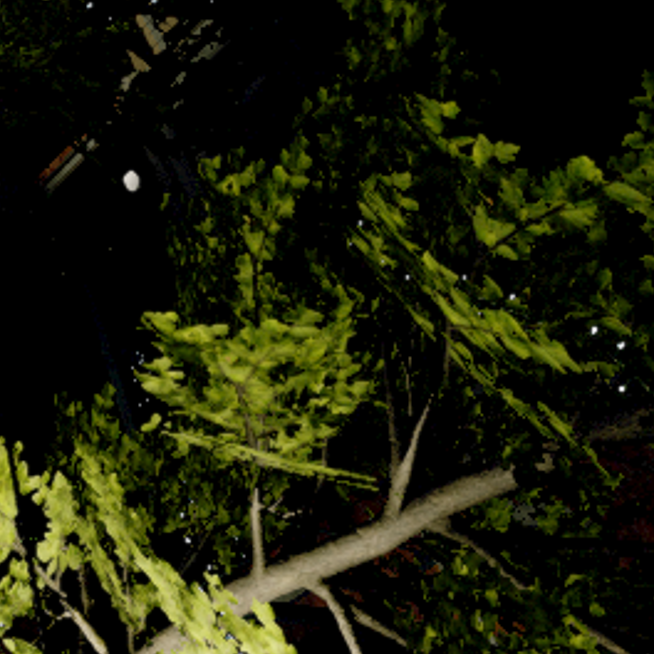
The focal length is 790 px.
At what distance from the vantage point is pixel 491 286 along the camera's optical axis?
3.23m

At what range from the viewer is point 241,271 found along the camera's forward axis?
477cm

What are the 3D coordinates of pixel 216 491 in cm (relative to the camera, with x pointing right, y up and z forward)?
(-72, -99, 495)

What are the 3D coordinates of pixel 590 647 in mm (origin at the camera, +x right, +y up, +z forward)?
(1156, -1456, 4190)

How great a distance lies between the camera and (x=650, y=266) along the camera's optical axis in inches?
160

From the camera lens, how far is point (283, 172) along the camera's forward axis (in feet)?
14.0

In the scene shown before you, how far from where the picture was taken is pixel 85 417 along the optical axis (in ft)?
21.7

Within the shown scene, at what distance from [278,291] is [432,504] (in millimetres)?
1747

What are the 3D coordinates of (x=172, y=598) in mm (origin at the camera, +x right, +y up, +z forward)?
(-1012, -1672, 5060)

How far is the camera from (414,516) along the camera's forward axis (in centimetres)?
548

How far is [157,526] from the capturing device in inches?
281

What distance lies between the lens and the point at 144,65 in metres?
15.3

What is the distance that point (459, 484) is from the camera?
5361 mm
